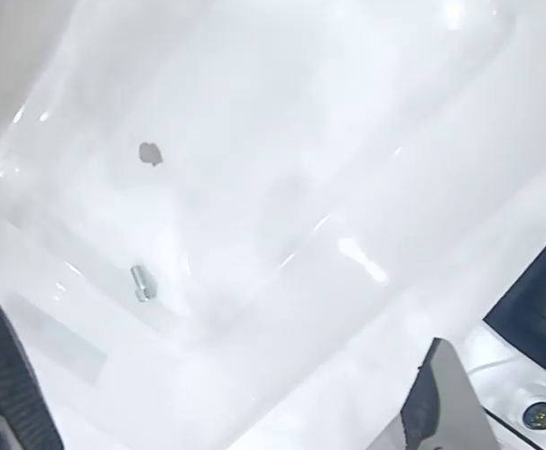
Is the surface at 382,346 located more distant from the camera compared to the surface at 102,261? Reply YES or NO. YES.
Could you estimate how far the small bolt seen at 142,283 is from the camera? It's 10.3 inches away.
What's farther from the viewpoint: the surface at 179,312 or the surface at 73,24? The surface at 179,312 is deeper.
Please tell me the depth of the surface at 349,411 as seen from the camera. The surface at 349,411 sits about 12.6 inches away.
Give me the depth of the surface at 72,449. Roughly 11.1 inches.
